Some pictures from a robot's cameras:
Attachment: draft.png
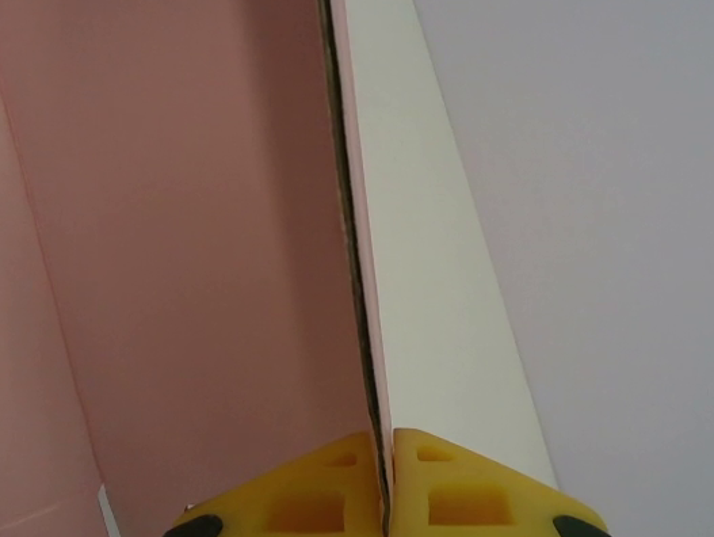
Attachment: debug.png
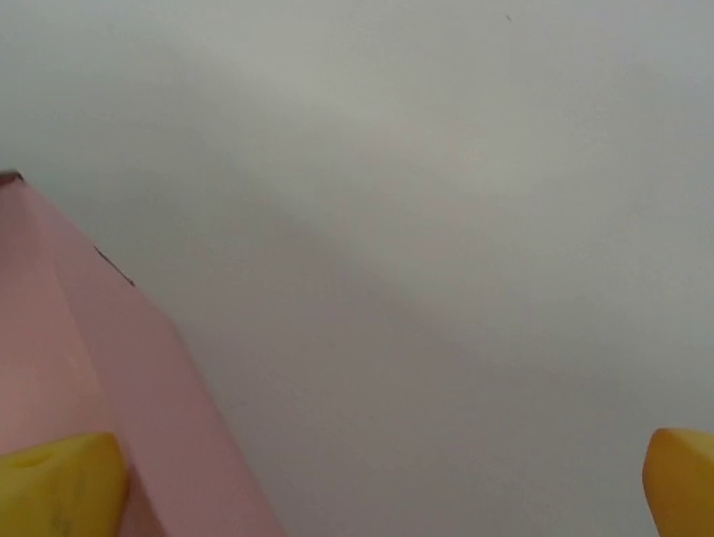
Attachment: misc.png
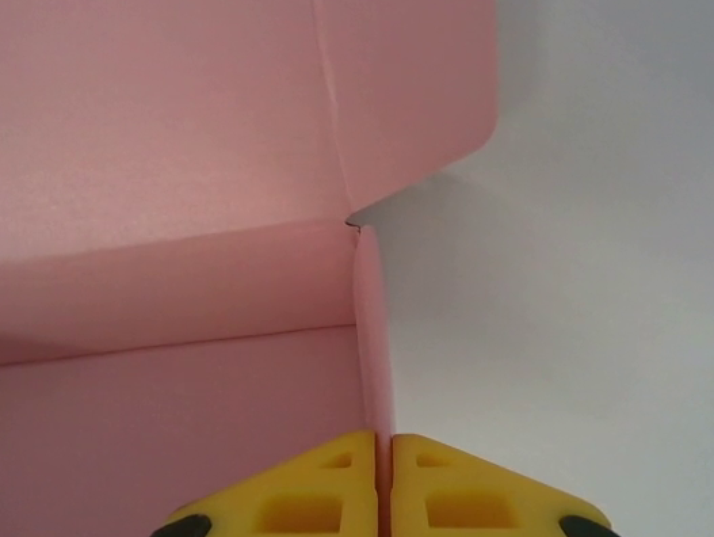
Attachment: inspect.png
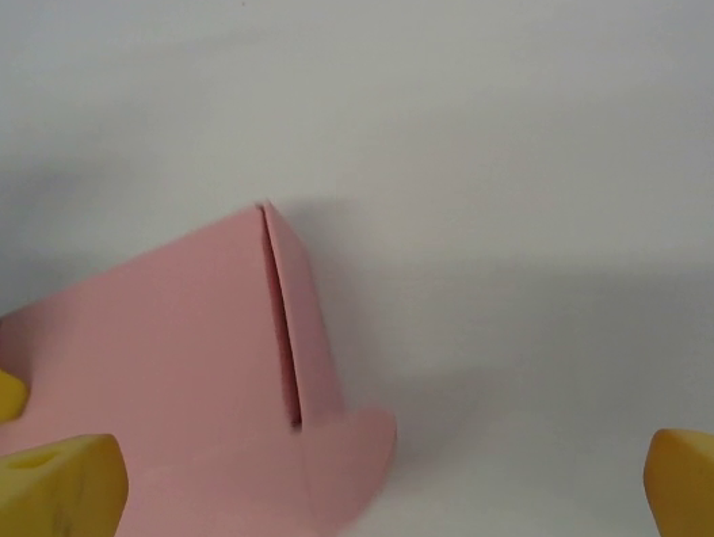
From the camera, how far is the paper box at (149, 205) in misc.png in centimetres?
13.6
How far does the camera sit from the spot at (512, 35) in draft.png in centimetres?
48.6
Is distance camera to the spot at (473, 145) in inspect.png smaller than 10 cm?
No
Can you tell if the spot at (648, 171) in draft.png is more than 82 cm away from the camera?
No
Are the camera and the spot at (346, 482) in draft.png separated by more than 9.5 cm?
No
